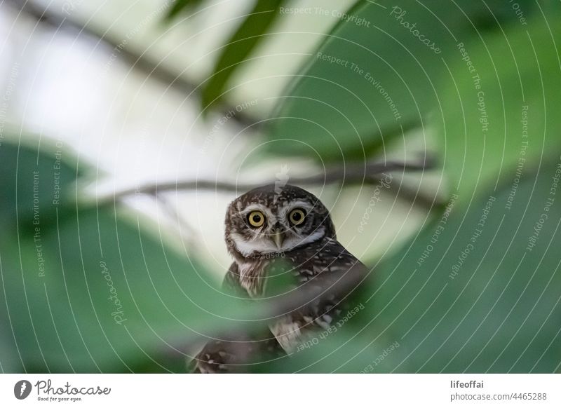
Does the owl fit in 3 centimetres of space side to side?
No.
What's the depth of the owl in this frame?
56.6 centimetres.
